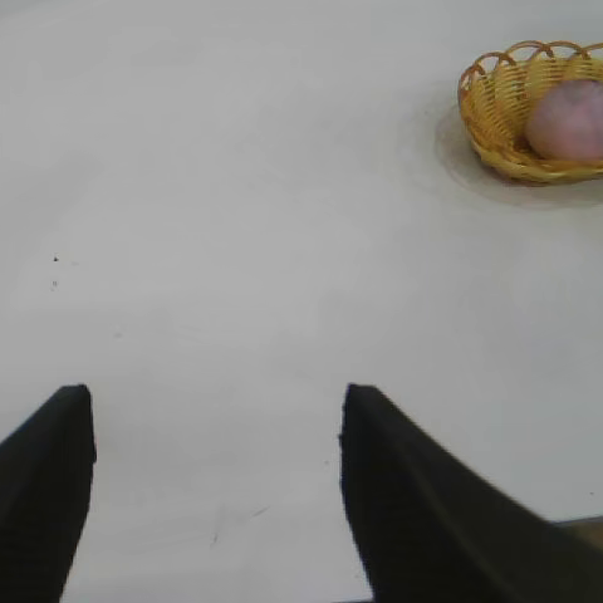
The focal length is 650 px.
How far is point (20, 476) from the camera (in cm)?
8.6
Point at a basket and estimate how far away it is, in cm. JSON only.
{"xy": [496, 106], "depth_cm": 47.5}
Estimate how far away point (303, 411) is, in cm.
36.6
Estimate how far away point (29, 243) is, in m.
0.438
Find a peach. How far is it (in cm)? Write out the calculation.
Position in the image: (569, 123)
Endpoints: (568, 82), (568, 160)
Size in the image = 160 - 82 = 78 px
True size ≈ 5.5 cm
Depth = focal length * true size / size in the image = 650 * 5.5 / 78 = 45.8 cm
